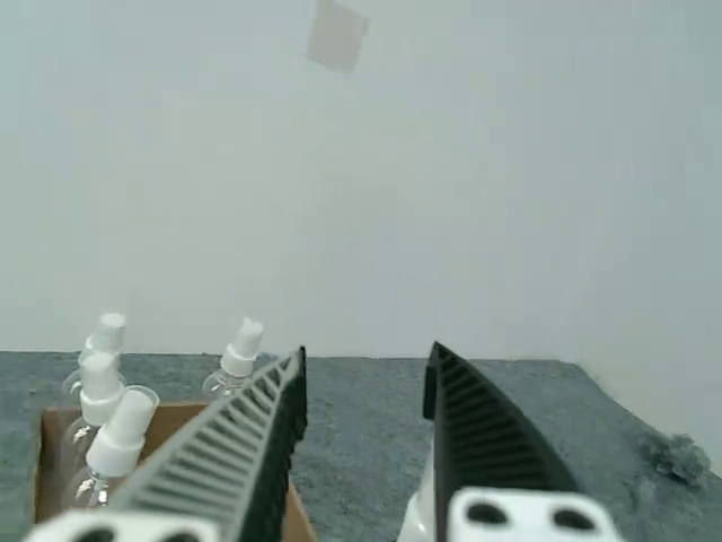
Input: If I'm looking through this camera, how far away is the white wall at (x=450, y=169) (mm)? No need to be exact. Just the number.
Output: 643
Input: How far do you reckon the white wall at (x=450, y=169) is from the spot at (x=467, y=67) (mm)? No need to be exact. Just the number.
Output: 121
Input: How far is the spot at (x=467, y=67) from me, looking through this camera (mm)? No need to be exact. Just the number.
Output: 582
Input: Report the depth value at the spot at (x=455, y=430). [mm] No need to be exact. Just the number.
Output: 98
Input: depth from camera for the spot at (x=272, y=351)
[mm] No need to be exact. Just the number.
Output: 667
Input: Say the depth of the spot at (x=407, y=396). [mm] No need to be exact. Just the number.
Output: 641
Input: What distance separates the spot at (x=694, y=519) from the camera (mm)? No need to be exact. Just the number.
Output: 595
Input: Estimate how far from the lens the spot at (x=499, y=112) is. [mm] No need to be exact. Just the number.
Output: 625
